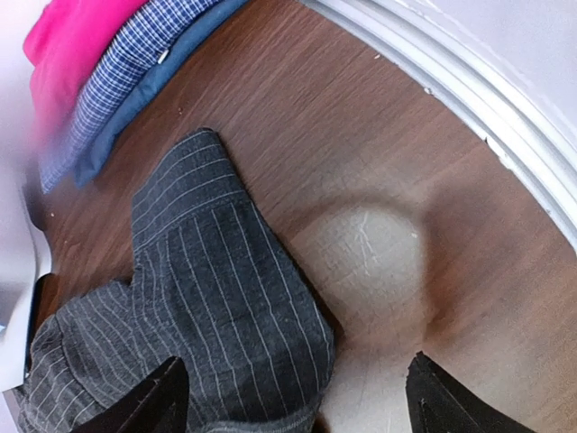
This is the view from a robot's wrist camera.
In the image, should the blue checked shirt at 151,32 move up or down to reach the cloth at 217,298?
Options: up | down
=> down
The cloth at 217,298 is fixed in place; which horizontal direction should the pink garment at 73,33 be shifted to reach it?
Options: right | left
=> right
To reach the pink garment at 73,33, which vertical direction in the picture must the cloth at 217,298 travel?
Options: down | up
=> up
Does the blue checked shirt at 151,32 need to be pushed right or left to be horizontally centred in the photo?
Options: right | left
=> right
